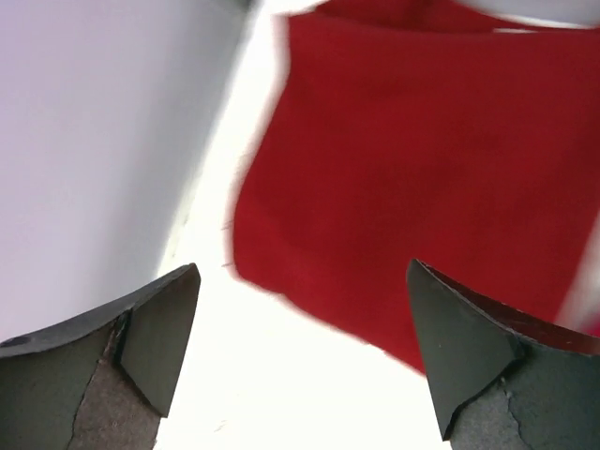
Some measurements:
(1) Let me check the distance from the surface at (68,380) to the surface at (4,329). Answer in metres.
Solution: It comes to 0.316 metres.
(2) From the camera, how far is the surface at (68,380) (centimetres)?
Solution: That's 6.8 centimetres.
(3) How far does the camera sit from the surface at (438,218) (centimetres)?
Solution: About 21.6 centimetres from the camera.
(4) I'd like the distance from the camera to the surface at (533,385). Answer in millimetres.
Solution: The camera is 65 millimetres from the surface at (533,385).
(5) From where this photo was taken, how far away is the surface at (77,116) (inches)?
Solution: It's 11.0 inches away.
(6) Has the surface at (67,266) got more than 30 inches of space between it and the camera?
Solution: nope
